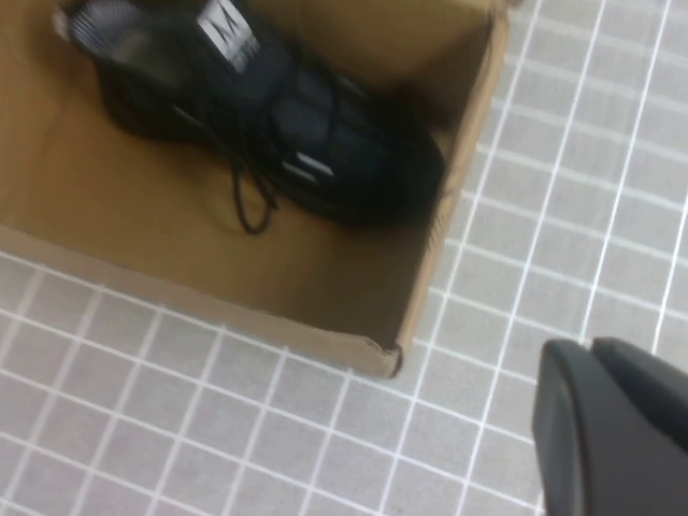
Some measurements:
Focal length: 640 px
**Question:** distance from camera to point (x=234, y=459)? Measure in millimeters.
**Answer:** 441

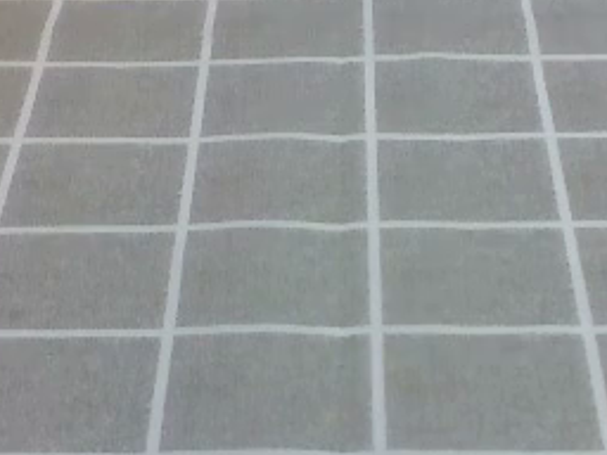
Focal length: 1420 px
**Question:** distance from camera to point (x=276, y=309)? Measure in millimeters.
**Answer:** 333

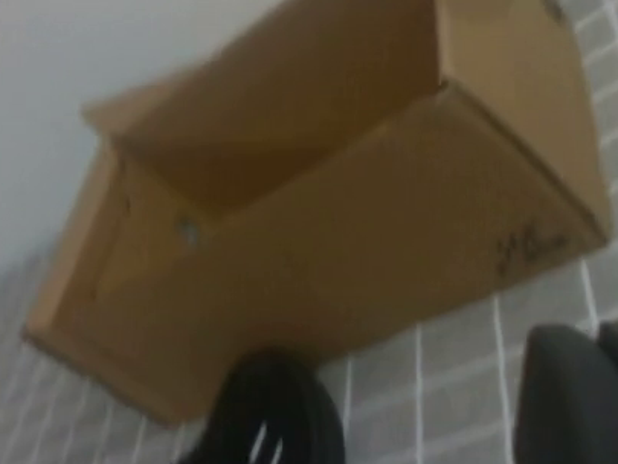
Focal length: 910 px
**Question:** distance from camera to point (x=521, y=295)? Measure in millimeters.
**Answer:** 461

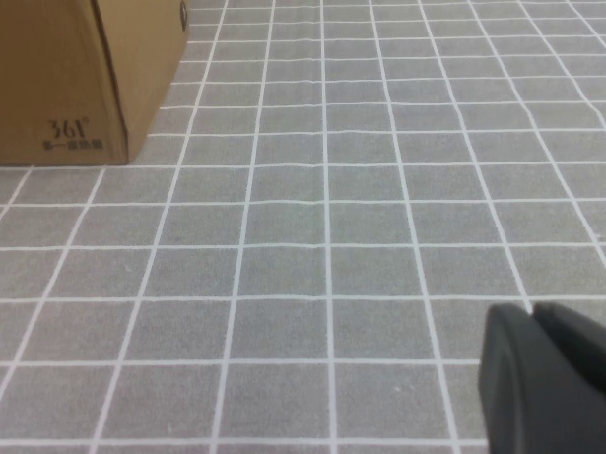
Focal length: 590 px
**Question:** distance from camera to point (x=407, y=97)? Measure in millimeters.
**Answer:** 453

